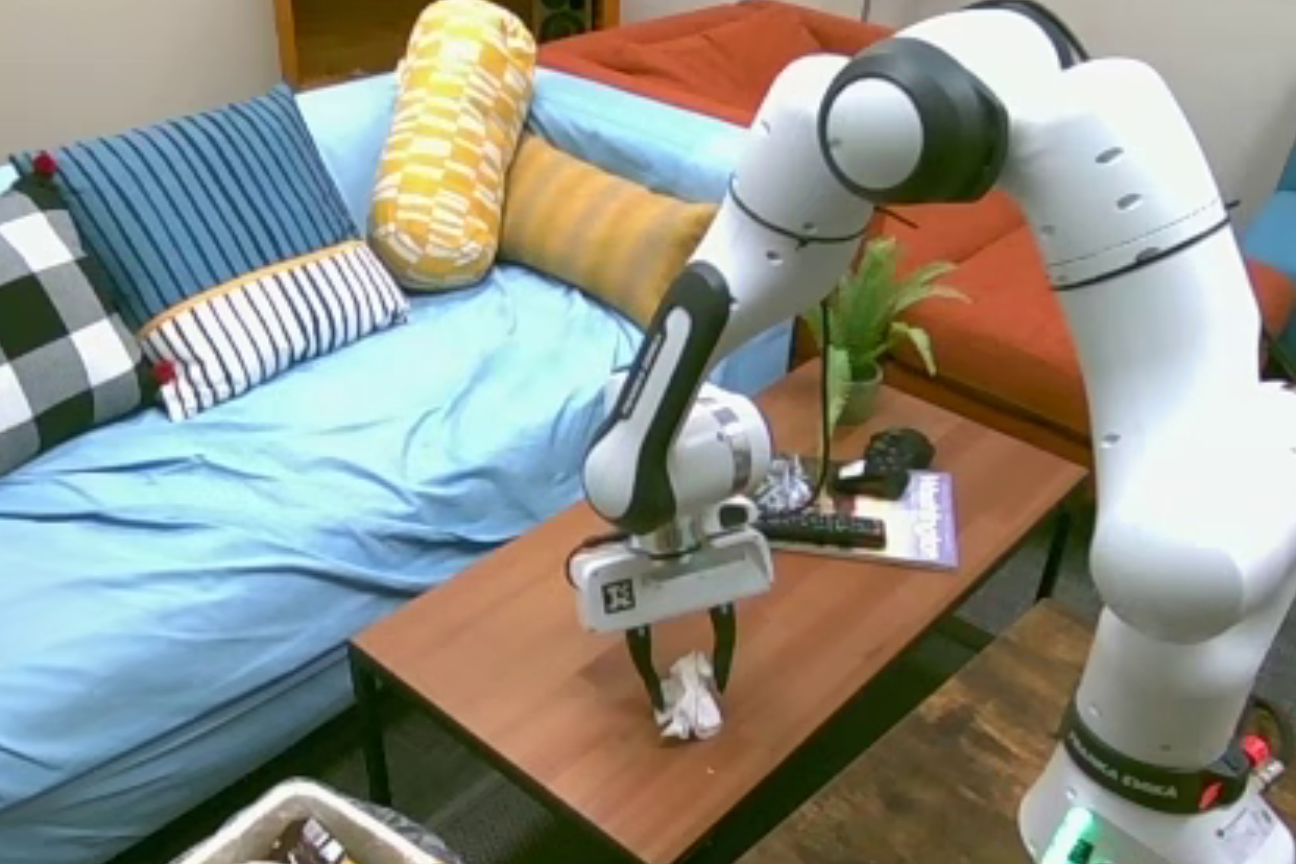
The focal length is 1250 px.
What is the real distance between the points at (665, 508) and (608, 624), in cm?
20.5
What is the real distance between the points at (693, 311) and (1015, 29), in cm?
29.5
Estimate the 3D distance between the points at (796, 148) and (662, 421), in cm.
23.7
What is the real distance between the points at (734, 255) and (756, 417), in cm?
19.7
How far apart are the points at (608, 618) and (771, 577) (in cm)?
17.1
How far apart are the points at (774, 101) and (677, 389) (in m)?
0.227
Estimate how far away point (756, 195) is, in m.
0.922
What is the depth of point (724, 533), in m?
1.212
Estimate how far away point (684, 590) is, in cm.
122.1
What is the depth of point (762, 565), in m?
1.238
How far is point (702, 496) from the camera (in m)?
1.070
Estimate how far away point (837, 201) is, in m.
0.900
